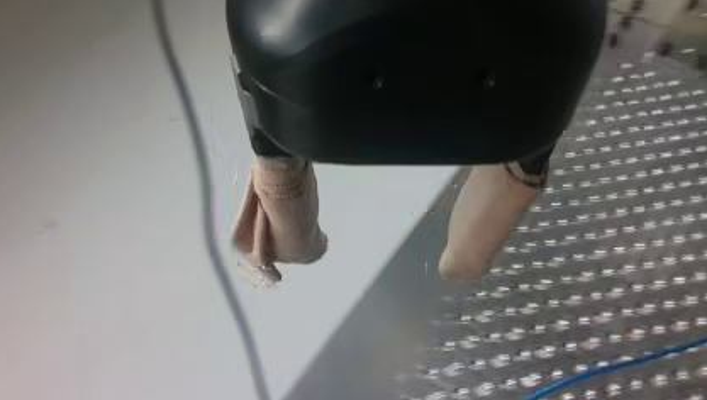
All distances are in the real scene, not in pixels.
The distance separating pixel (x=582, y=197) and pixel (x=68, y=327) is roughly 0.360 meters.
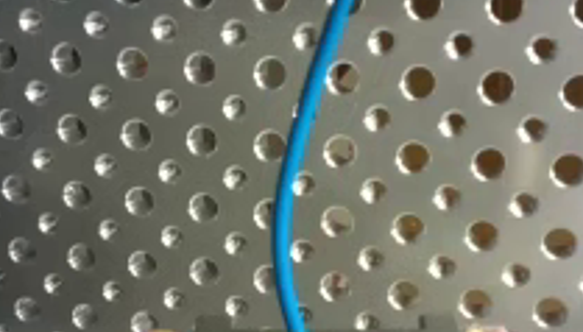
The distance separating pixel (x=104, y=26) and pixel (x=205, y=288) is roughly 0.079 meters.
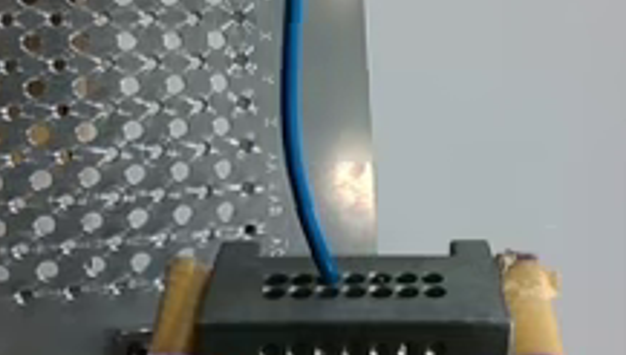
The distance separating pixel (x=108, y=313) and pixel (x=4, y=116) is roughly 0.099 meters.
